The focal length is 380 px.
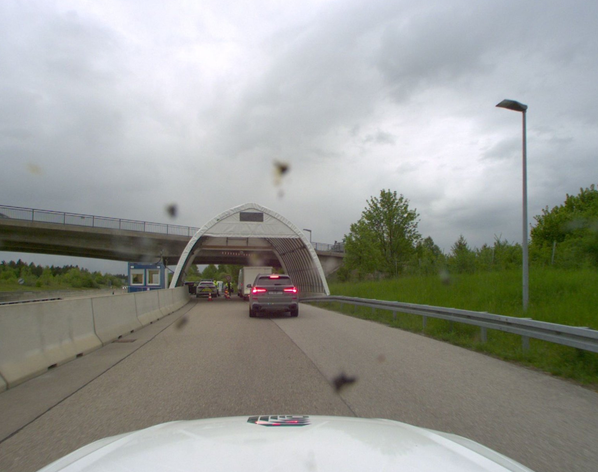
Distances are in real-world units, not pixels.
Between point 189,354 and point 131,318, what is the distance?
16.2 feet

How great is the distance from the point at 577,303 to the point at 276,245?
27.3m

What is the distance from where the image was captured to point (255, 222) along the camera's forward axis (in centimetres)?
2561

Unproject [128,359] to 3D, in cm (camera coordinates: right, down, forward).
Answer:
(-326, 232, 677)

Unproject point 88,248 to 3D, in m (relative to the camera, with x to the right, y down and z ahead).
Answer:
(-21.58, 1.22, 37.04)

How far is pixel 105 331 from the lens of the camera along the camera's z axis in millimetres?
8890

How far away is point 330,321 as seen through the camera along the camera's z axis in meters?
12.9

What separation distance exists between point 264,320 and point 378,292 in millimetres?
8652

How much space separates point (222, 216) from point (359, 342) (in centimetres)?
1807

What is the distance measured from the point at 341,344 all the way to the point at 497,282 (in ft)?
20.4

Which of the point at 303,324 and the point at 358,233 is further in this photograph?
the point at 358,233

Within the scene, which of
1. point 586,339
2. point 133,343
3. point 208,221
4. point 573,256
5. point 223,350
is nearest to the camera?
point 586,339

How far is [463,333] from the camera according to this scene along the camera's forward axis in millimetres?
8530

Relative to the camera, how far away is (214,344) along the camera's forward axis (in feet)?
27.4

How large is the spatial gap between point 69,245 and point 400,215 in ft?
113

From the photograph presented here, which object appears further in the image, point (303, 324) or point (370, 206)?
point (370, 206)

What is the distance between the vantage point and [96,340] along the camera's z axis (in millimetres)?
8123

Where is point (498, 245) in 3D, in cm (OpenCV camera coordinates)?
(1289, 68, 2572)

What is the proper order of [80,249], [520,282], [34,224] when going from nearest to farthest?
[520,282], [34,224], [80,249]

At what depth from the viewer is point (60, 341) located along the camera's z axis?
6.74 m

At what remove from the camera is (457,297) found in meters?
13.4

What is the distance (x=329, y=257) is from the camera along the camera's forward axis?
5768 centimetres
